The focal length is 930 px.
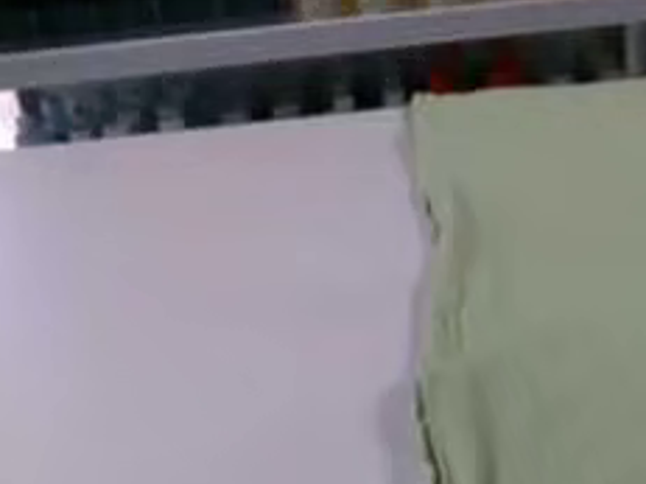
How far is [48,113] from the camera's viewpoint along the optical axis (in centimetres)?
143.5

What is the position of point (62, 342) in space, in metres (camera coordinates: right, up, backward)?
(-0.105, -0.042, -0.401)

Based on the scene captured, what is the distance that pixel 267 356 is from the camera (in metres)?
0.37

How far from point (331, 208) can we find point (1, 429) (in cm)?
18.9

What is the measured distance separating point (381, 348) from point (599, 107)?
0.25 m

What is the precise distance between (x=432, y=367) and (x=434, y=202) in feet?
0.45

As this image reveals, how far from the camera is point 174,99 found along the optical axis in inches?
53.06

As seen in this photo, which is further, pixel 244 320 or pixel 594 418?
pixel 244 320

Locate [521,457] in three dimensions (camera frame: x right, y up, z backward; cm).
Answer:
(6.3, -6.8, -28.4)

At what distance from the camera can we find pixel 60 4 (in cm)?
112.0

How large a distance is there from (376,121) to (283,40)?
0.55 metres

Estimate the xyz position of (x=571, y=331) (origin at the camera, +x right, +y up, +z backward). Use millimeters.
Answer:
(96, -34, -345)

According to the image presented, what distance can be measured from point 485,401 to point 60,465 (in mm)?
148

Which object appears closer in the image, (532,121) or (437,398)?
(437,398)

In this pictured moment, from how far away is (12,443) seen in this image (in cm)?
34.7

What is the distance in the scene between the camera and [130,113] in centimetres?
134.1

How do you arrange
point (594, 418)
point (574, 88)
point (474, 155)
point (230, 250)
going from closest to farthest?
point (594, 418) < point (230, 250) < point (474, 155) < point (574, 88)

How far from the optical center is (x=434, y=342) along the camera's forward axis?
0.34 metres

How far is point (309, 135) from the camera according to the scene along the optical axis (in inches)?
22.03

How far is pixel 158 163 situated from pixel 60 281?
0.13 meters

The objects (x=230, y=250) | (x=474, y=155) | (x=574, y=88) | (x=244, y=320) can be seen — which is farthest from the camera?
(x=574, y=88)

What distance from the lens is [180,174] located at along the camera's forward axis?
0.54m

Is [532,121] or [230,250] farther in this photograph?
[532,121]
